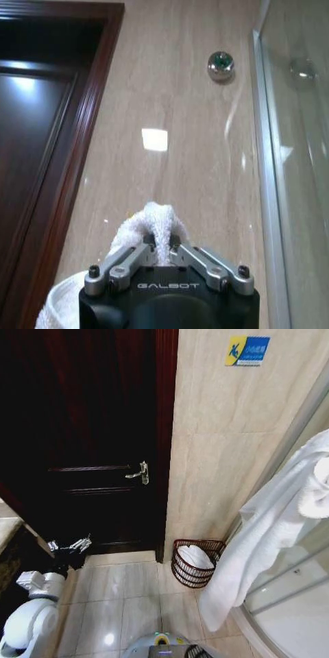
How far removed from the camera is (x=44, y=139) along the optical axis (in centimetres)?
80.5

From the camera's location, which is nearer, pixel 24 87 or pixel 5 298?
pixel 5 298

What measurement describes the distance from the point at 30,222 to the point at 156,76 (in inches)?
22.15

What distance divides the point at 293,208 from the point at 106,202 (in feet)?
1.534

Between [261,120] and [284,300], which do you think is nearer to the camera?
[284,300]

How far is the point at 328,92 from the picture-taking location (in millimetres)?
598

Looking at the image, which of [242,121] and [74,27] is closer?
[242,121]

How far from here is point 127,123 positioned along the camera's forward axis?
712 mm

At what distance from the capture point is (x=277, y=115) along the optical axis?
664 mm

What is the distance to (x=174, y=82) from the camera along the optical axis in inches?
30.82

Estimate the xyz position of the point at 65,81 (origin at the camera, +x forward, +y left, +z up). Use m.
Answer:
(0.930, 0.428, 0.271)

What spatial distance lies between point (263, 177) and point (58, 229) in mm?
553

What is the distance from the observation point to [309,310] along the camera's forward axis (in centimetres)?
46.4

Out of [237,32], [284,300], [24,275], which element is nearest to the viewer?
[284,300]

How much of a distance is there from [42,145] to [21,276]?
0.354 m

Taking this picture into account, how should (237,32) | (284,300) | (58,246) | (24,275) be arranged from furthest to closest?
1. (237,32)
2. (24,275)
3. (58,246)
4. (284,300)

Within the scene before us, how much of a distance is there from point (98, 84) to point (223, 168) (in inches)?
18.56

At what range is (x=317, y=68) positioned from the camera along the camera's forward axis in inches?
24.98

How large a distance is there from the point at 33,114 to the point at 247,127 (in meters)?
0.800

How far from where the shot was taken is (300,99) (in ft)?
2.080

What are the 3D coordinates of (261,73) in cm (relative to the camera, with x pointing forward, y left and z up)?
(74.9, -31.5, 22.5)

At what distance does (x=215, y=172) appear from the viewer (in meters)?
0.637

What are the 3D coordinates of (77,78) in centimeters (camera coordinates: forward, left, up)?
(93.7, 38.2, 28.0)
